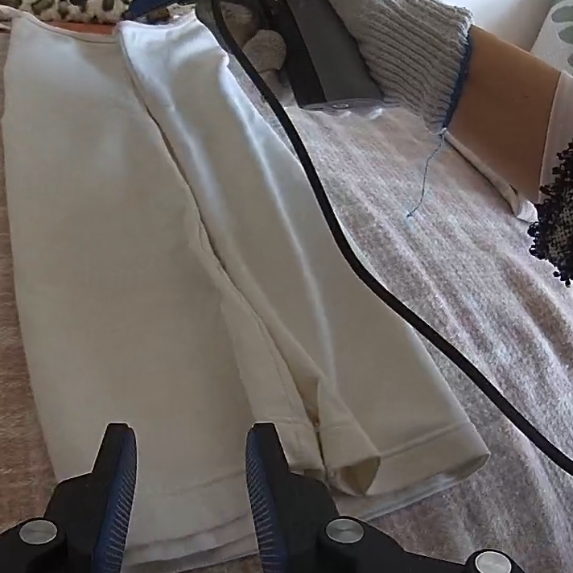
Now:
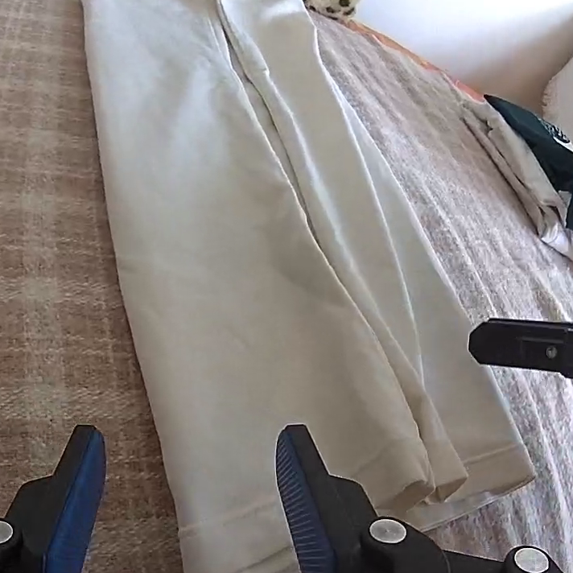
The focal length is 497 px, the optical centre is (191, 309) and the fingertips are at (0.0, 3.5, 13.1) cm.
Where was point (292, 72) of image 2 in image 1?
[199, 106]
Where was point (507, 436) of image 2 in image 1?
[446, 417]
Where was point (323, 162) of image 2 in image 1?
[225, 185]
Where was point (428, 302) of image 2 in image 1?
[340, 297]
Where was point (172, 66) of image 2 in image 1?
[85, 124]
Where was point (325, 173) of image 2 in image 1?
[226, 195]
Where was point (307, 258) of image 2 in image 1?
[204, 273]
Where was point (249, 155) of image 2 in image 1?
[155, 189]
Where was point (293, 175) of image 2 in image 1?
[197, 201]
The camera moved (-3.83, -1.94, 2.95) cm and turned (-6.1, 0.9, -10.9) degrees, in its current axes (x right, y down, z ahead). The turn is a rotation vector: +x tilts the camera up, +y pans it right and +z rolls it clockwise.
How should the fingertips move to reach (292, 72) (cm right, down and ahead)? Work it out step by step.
Match in image 1: (199, 106)
Lens distortion: too large to triangulate
Depth by eye ≈ 29.1 cm
Right of the camera ≈ 6.5 cm
Down from the camera ≈ -15.3 cm
Offset = (right, down, depth) − fingertips = (6.5, -15.3, 29.1) − (0.0, 3.5, 13.1) = (6.5, -18.8, 16.0) cm
Between the fingers? no
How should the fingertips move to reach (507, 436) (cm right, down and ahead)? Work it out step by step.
Match in image 1: (446, 417)
Lens distortion: too large to triangulate
Depth by eye ≈ 17.5 cm
Right of the camera ≈ 13.4 cm
Down from the camera ≈ 5.4 cm
Offset = (right, down, depth) − fingertips = (13.4, 5.4, 17.5) − (0.0, 3.5, 13.1) = (13.4, 1.9, 4.4) cm
Between the fingers? no
